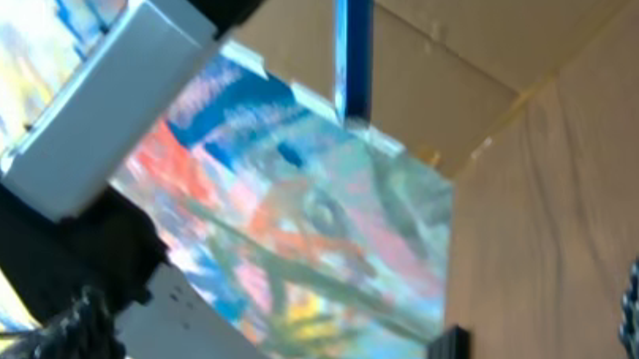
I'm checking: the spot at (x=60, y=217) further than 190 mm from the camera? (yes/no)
Yes
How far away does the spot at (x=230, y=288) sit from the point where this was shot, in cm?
137.1 cm
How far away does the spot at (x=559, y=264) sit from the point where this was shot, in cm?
52.0 cm
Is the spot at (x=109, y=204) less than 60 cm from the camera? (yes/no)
Yes
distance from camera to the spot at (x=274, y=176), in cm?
106.7 cm
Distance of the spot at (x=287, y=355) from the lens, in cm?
151.0 cm
